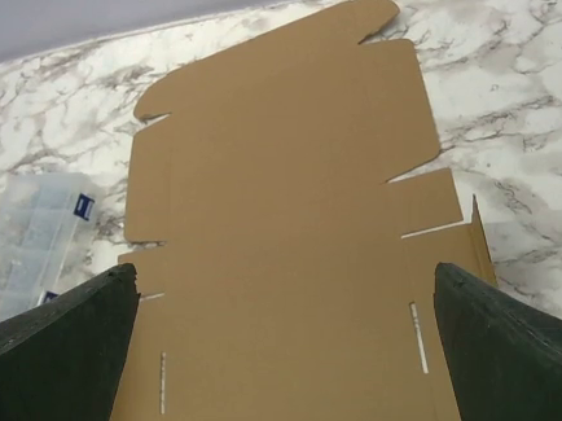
lateral gap from the fingertips to the cardboard @ 277,382	Left: 1.7 cm
the narrow slit @ 416,318 distance along gripper axis	12.7 cm
L/R offset from the fingertips to the narrow slit @ 416,318	Right: 10.3 cm
TCP approach distance the cardboard @ 277,382	9.4 cm
